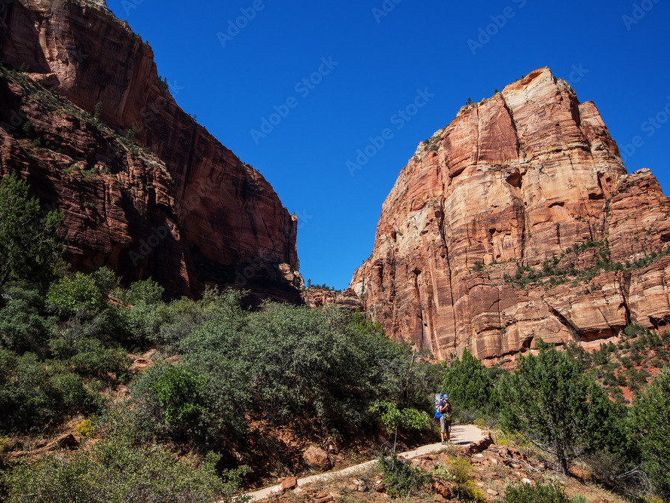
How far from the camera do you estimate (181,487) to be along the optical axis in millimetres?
6766

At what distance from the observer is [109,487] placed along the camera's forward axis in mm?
6354

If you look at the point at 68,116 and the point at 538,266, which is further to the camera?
the point at 538,266

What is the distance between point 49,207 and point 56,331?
22671 mm

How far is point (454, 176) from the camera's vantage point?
7250cm

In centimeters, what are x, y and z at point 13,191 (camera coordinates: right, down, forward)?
(-1847, -347, 2445)

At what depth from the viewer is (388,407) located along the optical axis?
13.2 metres

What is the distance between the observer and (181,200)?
211ft

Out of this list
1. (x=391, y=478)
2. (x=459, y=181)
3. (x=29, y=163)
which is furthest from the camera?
(x=459, y=181)

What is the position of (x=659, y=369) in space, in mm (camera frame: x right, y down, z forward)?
(30576, 11093, 39680)

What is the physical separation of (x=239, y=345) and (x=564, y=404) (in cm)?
1193

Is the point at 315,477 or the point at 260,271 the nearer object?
the point at 315,477

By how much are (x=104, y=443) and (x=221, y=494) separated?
237 cm

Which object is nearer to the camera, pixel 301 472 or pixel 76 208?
pixel 301 472

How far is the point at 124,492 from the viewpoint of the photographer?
247 inches

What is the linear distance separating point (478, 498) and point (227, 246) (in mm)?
67457

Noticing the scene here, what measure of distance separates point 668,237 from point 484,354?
2544 cm

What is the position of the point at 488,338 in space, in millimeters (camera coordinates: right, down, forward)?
(20865, 11760, 57211)

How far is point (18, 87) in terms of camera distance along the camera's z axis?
139 feet

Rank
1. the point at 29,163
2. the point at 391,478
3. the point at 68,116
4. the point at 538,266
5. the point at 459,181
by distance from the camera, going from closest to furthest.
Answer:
the point at 391,478
the point at 29,163
the point at 68,116
the point at 538,266
the point at 459,181

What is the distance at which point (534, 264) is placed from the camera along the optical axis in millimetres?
59540

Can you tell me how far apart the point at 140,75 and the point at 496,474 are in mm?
63269

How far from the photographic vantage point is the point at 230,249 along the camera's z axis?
74.2m
